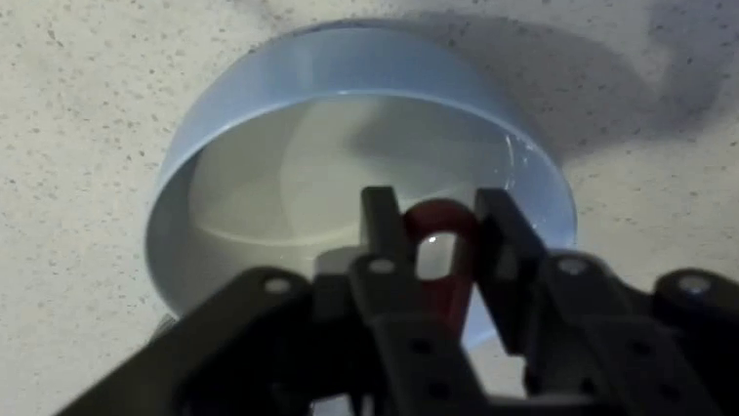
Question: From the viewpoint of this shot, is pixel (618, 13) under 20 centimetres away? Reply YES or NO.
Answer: NO

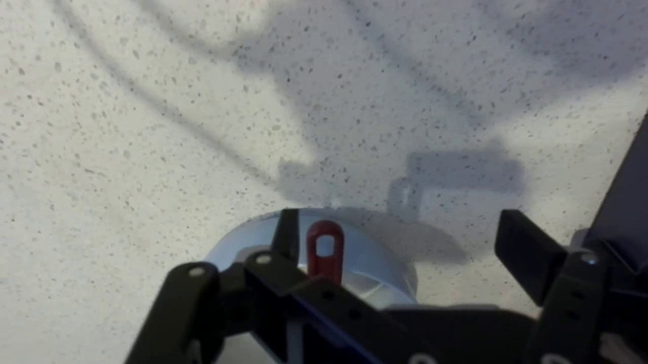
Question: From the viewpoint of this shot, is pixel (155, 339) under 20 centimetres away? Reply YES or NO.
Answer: YES

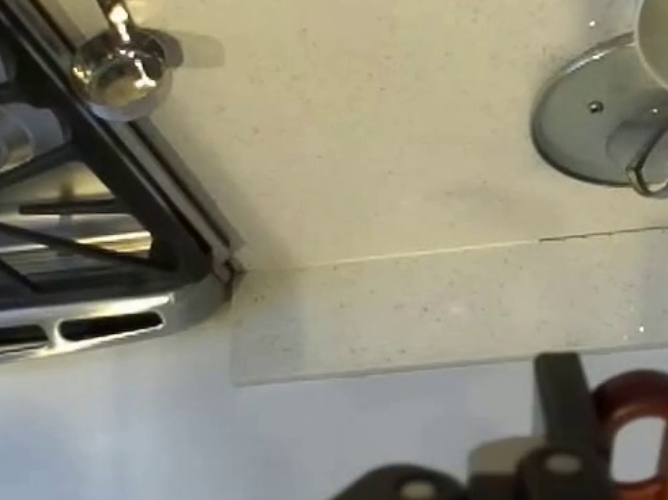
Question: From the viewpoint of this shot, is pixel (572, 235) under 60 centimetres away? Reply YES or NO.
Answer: NO

